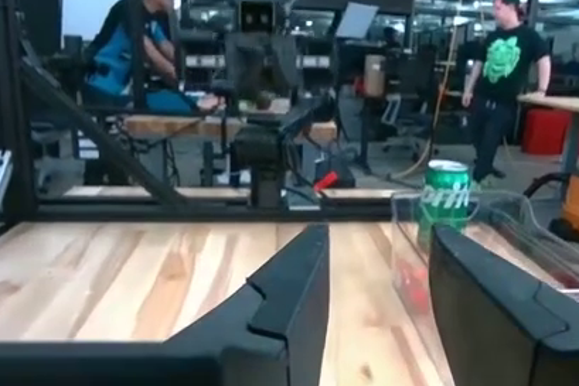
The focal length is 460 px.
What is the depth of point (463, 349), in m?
0.084
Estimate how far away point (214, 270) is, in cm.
56.1
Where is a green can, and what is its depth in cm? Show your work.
Position in the image: (448, 178)
Endpoints: (419, 203), (467, 207)
Apparent span = sqrt((467 - 419)^2 + (207 - 203)^2) = 48 px
Real span: about 6.3 cm
Distance from the camera = focal length * real span / apparent span = 460 * 6.3 / 48 = 60.4 cm
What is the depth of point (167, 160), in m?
1.857
